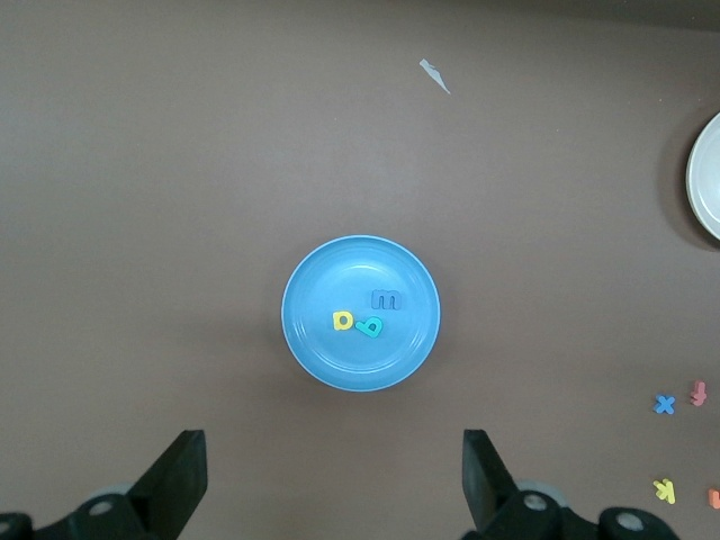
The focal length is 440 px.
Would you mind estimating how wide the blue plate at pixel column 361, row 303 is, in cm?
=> 19.7 cm
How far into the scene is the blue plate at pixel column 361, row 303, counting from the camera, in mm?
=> 562 mm
